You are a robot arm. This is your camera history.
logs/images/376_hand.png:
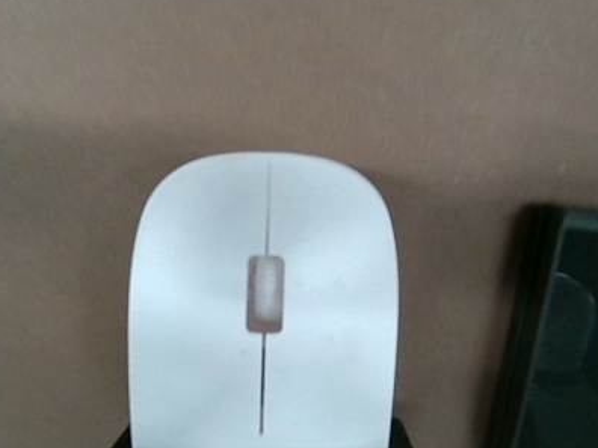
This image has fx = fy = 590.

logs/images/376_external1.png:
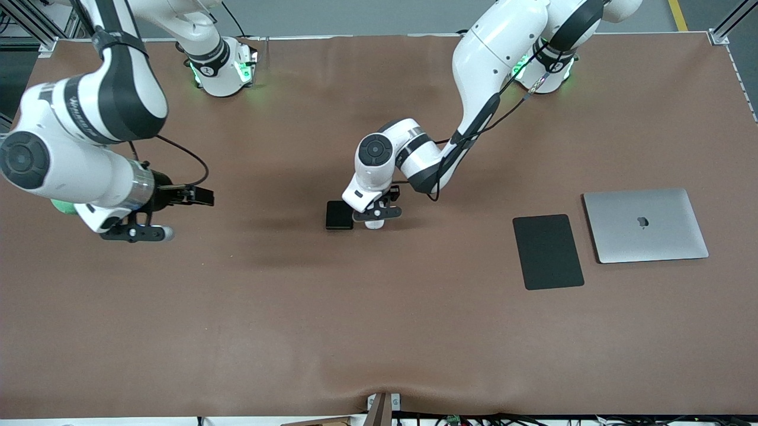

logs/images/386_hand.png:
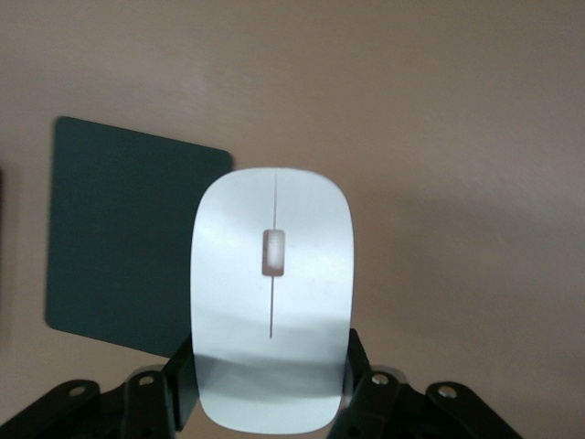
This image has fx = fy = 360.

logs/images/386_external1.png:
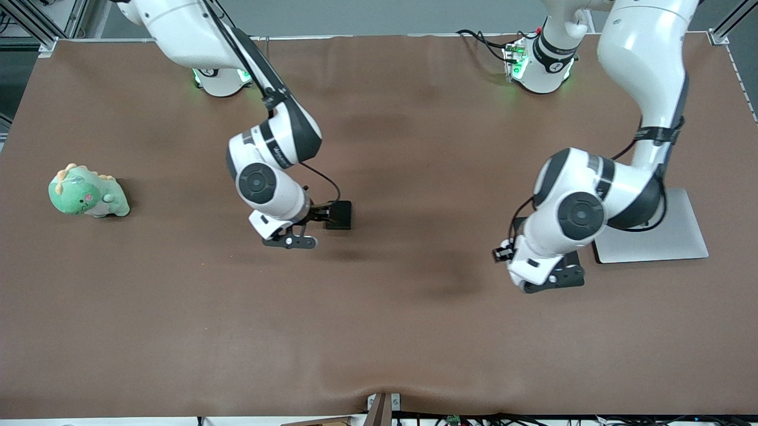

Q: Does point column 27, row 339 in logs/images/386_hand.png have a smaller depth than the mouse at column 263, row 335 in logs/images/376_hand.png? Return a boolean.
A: False
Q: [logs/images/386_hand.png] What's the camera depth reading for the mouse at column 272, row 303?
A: 125 mm
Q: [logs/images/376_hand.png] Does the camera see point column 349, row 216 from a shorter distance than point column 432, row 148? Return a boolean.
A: True
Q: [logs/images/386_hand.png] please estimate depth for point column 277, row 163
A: 299 mm
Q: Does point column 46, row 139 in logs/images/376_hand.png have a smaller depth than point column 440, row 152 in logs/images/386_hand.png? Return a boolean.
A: True
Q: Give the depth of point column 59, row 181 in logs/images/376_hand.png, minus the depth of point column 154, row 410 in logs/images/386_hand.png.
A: 52 mm
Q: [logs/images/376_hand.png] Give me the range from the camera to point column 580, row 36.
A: 143 mm
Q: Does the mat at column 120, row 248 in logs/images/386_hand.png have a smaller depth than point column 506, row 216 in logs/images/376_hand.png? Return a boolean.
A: False
